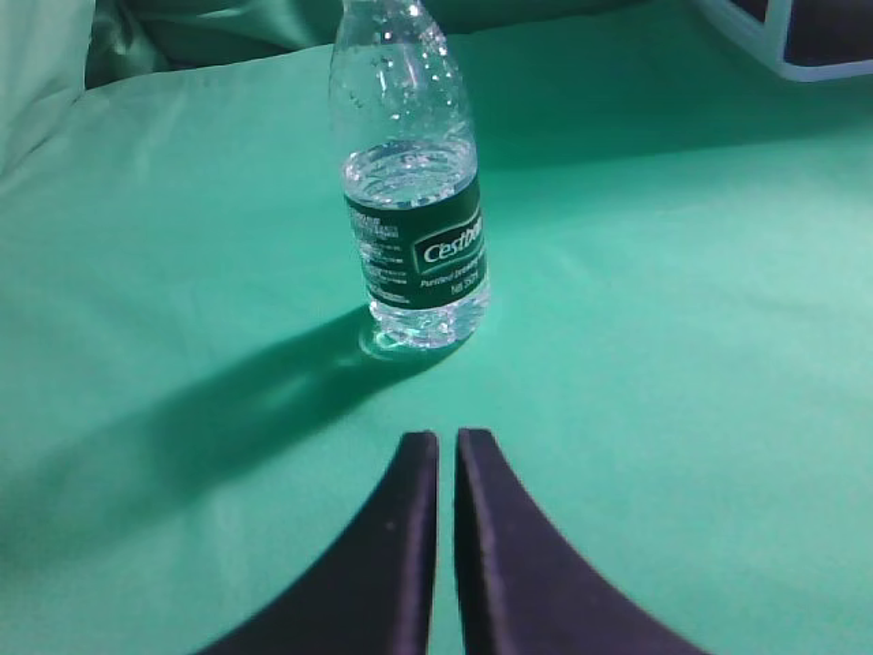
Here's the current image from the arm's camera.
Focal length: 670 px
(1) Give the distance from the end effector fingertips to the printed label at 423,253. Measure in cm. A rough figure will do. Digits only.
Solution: 17
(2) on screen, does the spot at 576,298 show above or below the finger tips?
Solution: above
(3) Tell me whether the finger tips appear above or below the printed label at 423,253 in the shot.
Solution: below
